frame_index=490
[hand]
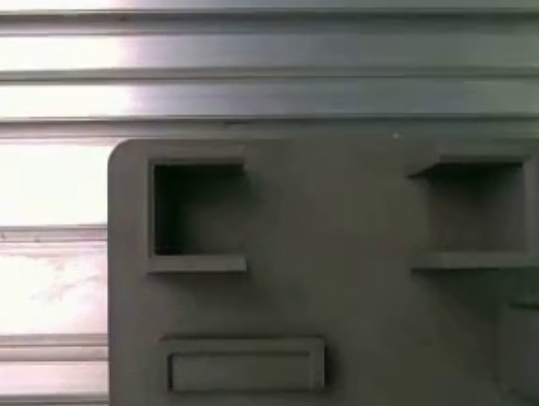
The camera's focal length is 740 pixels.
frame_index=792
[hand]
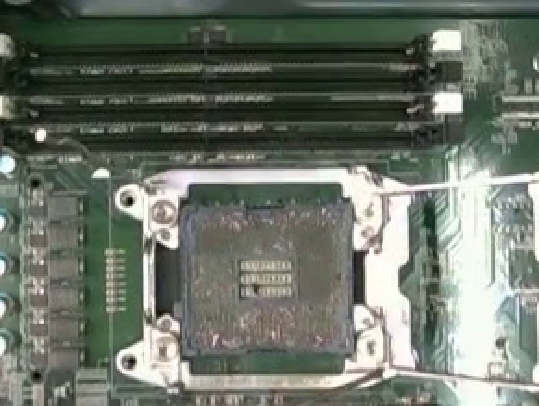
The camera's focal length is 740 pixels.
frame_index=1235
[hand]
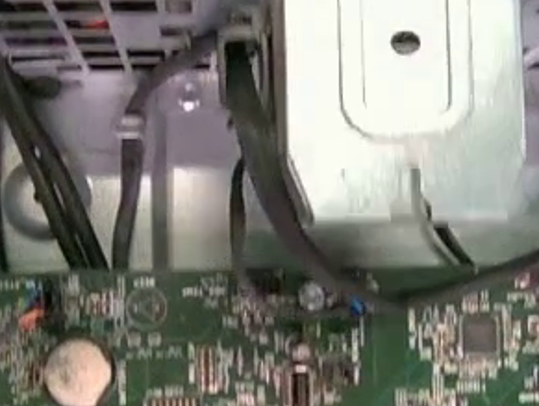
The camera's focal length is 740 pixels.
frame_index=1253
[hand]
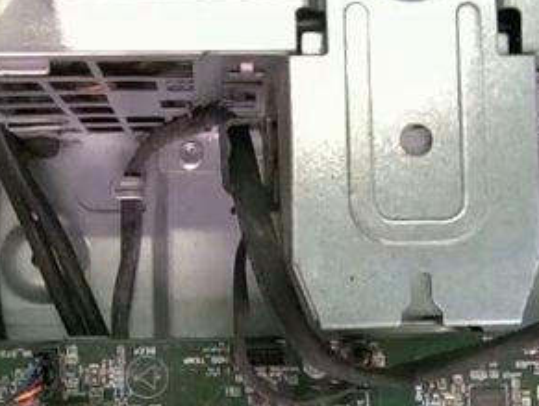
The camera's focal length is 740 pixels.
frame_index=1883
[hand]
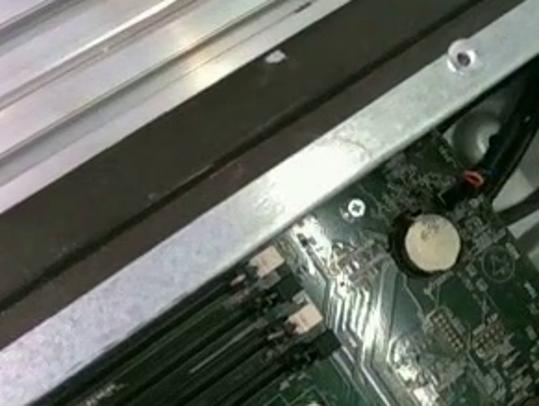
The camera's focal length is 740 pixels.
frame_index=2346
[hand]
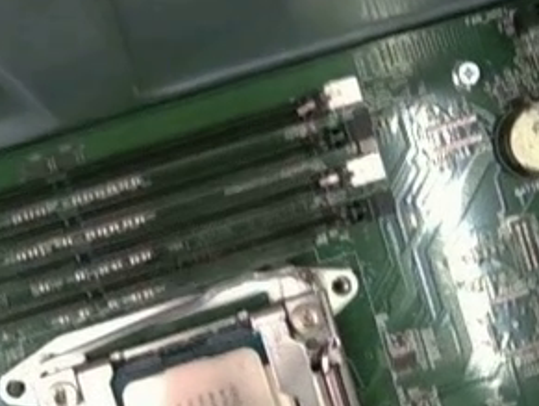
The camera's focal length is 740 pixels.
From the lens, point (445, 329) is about 0.211 m away.
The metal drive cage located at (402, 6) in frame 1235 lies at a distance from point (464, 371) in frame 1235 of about 0.125 m.
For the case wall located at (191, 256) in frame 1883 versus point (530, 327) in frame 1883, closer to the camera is the case wall located at (191, 256) in frame 1883.
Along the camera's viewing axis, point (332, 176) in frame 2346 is 0.203 m out.
